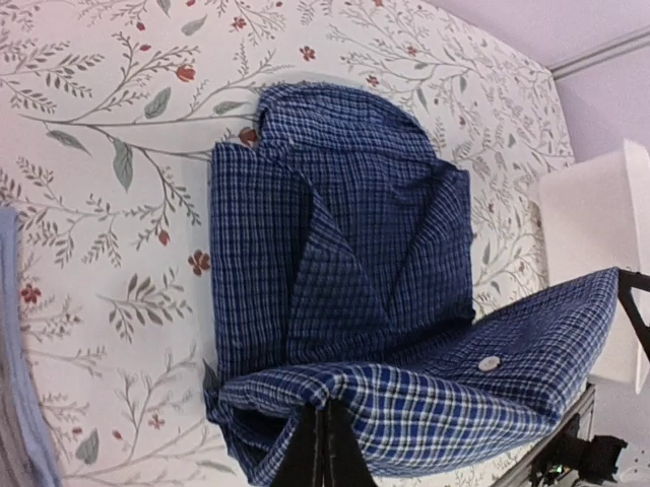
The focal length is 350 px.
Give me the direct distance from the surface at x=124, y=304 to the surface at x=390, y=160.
The real-world distance between the surface at x=124, y=304 and the surface at x=390, y=160 is approximately 25.2 centimetres.
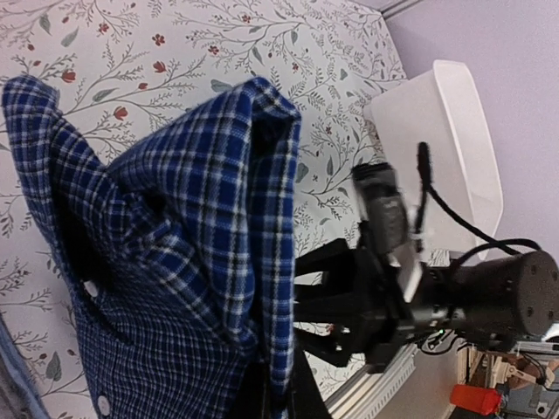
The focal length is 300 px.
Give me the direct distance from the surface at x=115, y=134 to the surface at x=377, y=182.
The real-world distance between the surface at x=115, y=134 and the surface at x=377, y=182 is approximately 25.6 centimetres.
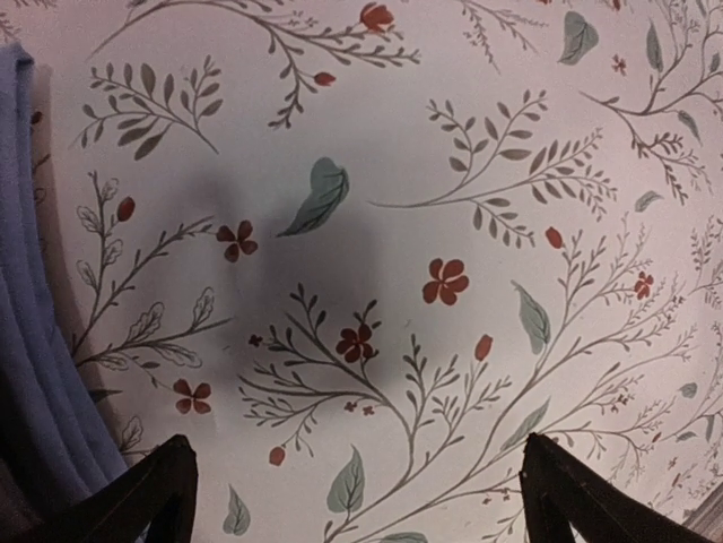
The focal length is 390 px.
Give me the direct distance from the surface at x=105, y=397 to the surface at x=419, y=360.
The real-world distance between the surface at x=105, y=397 and the surface at x=419, y=360 is approximately 11.2 centimetres.
